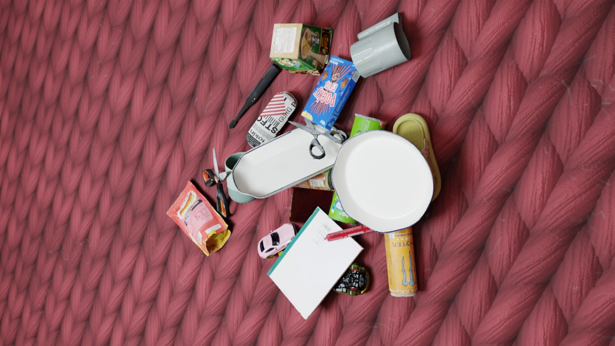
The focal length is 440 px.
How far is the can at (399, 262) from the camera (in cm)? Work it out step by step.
Opposite edges: (398, 230), (404, 296)
Physical span ≈ 13.8 cm
Span in the image = sqrt((404 - 398)^2 + (296 - 230)^2) = 66 px
Distance = focal length * physical span / span in the image = 440 * 13.8 / 66 = 92.0 cm
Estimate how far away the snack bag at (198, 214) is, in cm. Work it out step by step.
Opposite edges: (178, 196), (224, 244)
Physical span ≈ 18.4 cm
Span in the image = sqrt((224 - 178)^2 + (244 - 196)^2) = 66 px
Distance = focal length * physical span / span in the image = 440 * 18.4 / 66 = 122.7 cm
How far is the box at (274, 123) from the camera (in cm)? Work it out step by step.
Opposite edges: (291, 93), (251, 147)
Physical span ≈ 16.6 cm
Span in the image = sqrt((291 - 251)^2 + (147 - 93)^2) = 67 px
Distance = focal length * physical span / span in the image = 440 * 16.6 / 67 = 109.0 cm
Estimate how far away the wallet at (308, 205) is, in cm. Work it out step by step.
Opposite edges: (290, 205), (330, 205)
Physical span ≈ 9.6 cm
Span in the image = 330 - 290 = 40 px
Distance = focal length * physical span / span in the image = 440 * 9.6 / 40 = 105.6 cm
